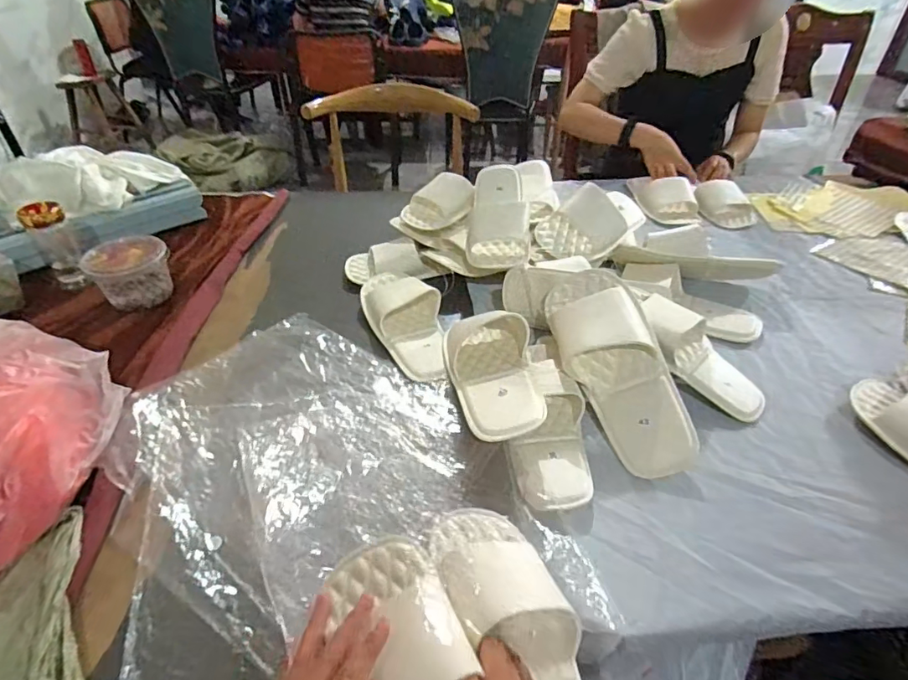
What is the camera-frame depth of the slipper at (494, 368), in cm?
64.0
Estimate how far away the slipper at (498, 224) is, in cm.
81.8
